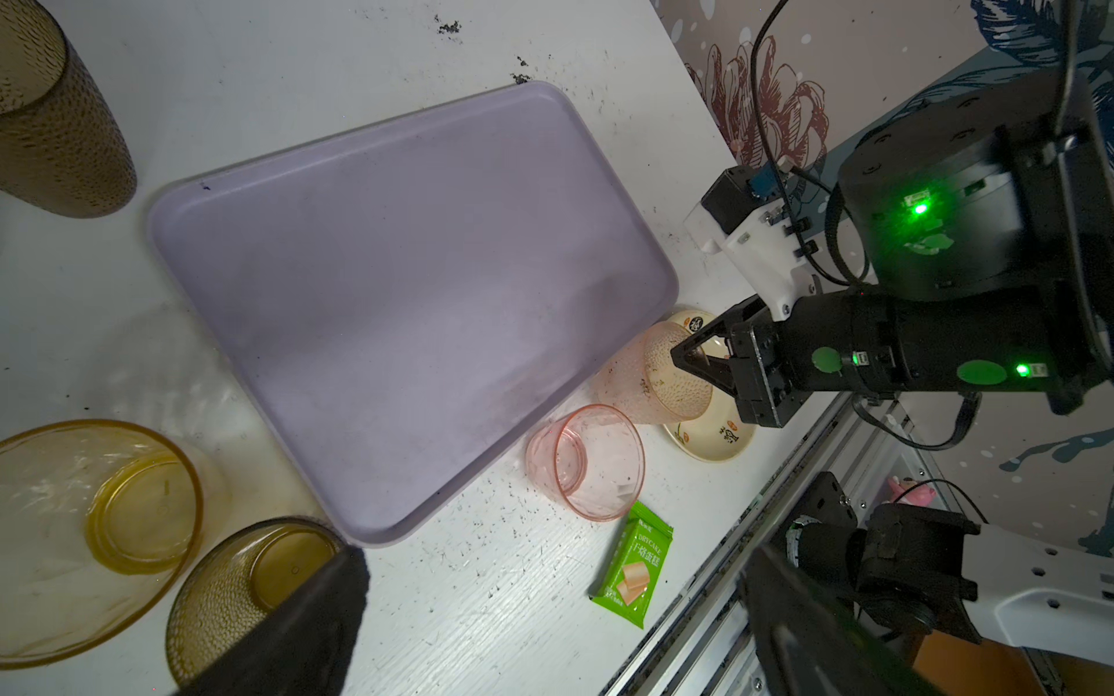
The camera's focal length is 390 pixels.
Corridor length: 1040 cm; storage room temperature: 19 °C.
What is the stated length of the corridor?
1040 cm

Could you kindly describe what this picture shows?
The picture shows a white tabletop bearing a light purple tray surrounded by translucent cups, a bowl, a dish and a green packet, with a black robotic gripper reaching in from the right.

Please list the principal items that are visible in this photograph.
A rectangular tray, several translucent cups, a glass bowl, a small patterned dish, a green snack packet and black robotic arm parts are visible.

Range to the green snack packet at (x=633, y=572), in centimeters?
33.0 cm

